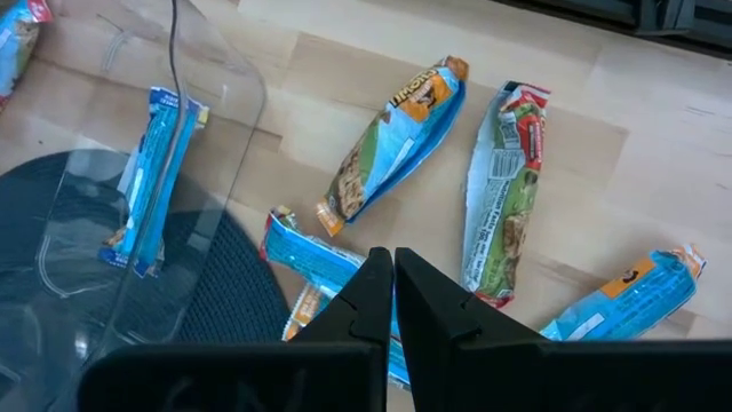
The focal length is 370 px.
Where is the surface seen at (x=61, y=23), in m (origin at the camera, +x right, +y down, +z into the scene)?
(-0.254, -0.152, 0.310)

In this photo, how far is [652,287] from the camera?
19.4cm

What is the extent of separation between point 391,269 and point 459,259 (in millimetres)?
159

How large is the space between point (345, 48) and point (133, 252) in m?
0.207

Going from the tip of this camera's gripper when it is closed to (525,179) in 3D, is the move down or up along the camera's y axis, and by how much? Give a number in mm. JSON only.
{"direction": "up", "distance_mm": 33}

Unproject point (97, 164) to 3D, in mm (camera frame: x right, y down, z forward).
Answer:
(-216, -33, 299)

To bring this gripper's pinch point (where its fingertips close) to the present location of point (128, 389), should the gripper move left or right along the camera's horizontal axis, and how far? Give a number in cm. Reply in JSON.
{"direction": "left", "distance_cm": 3.2}

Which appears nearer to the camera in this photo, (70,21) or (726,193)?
(726,193)

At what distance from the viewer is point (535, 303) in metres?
0.227

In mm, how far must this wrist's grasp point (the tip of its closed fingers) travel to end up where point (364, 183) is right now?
124

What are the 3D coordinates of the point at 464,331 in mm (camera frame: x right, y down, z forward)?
(17, 21, 62)

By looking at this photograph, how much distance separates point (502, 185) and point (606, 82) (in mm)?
88

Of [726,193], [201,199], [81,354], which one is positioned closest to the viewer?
[726,193]

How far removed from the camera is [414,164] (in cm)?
23.5

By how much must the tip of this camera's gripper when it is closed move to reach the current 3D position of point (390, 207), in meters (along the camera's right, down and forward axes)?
(0.007, -0.017, 0.139)

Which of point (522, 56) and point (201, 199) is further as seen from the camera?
point (201, 199)

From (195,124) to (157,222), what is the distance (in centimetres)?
7.5

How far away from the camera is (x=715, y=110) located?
0.206 metres

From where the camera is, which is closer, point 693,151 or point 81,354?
point 693,151

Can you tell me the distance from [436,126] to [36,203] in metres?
0.336

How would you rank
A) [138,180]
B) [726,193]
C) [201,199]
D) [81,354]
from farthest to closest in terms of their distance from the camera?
[81,354]
[201,199]
[138,180]
[726,193]

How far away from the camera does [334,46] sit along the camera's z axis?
0.257m

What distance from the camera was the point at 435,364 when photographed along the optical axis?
7.0 centimetres

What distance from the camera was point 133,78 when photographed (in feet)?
0.964

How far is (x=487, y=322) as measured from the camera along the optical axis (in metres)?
0.065

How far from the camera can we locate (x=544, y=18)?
22.5cm

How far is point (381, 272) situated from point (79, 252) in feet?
1.054
